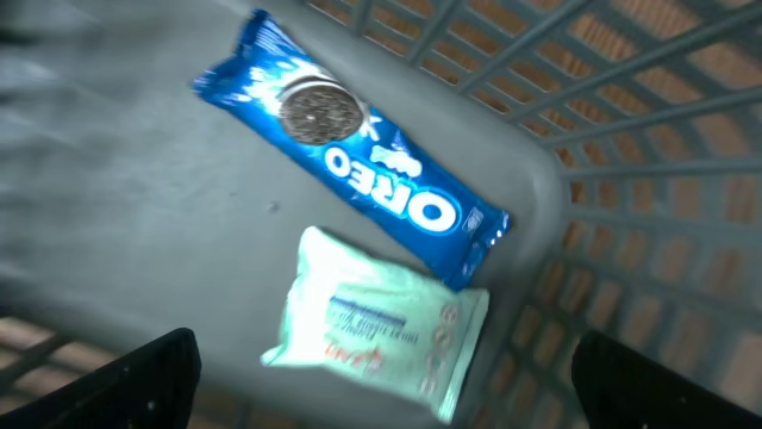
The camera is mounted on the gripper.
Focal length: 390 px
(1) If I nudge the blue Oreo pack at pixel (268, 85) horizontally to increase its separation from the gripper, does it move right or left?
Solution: Left.
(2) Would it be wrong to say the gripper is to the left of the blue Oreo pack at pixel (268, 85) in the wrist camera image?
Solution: Yes.
